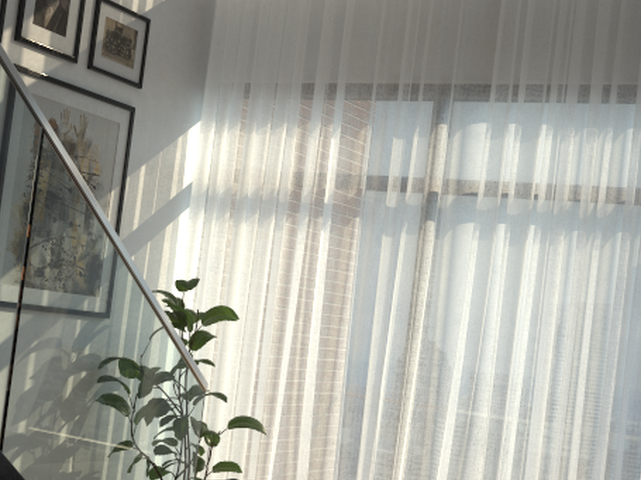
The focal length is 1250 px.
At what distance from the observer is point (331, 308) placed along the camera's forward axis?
18.9ft

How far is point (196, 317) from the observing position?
589cm

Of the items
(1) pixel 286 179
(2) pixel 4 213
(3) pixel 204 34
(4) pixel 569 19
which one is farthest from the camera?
(3) pixel 204 34

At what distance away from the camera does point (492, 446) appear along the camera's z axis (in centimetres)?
531

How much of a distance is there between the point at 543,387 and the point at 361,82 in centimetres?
161

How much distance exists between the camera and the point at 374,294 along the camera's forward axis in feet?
18.9

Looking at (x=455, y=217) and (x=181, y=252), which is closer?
(x=455, y=217)

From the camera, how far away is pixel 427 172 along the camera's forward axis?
222 inches

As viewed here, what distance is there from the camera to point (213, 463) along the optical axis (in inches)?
233

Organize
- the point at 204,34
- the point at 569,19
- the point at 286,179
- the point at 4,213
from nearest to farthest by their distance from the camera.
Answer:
the point at 4,213, the point at 569,19, the point at 286,179, the point at 204,34

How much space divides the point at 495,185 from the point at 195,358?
1.66 metres

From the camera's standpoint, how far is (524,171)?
17.7ft

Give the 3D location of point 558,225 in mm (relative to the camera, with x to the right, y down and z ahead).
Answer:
(983, -58, 5340)

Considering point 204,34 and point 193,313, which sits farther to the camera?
point 204,34

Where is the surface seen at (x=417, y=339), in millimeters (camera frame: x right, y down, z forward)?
(430, 448, 5661)

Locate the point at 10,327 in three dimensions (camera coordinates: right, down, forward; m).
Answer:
(-0.85, 0.24, 3.37)

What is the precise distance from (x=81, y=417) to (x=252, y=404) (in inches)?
90.2

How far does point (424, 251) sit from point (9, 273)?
270cm

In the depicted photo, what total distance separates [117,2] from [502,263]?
2.06m

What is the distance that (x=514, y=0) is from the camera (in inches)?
218

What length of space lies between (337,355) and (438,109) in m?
1.22

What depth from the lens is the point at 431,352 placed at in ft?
18.0
